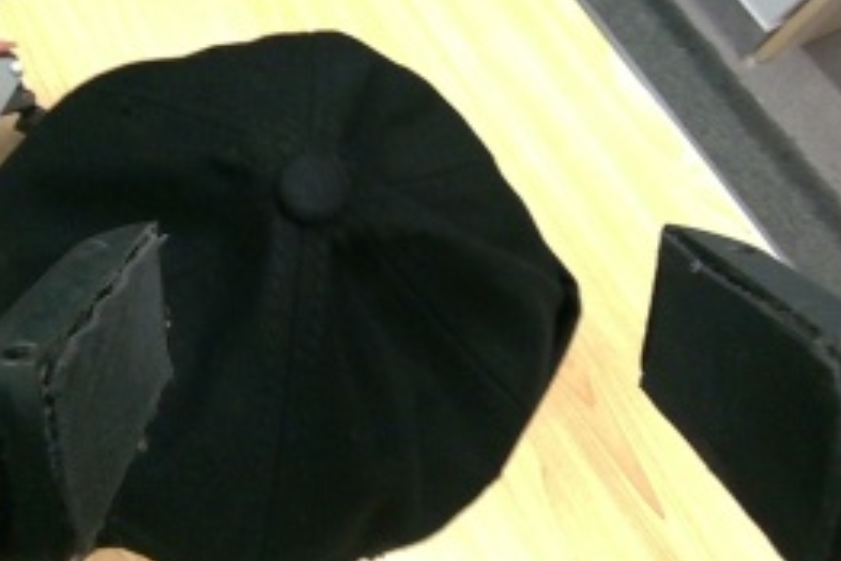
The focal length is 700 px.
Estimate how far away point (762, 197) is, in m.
1.290
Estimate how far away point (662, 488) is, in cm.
40.6
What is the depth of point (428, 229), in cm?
17.1
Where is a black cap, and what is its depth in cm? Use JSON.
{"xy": [373, 293], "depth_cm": 16.8}
